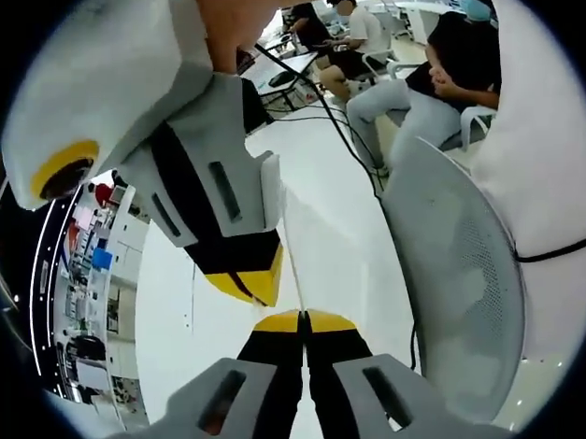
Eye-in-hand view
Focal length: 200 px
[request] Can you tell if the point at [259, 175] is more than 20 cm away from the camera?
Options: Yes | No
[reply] No
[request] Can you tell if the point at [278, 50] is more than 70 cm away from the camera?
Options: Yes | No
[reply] Yes
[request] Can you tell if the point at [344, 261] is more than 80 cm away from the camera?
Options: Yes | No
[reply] No
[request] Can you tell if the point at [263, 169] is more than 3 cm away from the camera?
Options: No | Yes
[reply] Yes
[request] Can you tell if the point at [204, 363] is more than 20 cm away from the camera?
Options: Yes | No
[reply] Yes
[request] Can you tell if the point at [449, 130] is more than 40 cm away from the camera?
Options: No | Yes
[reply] Yes
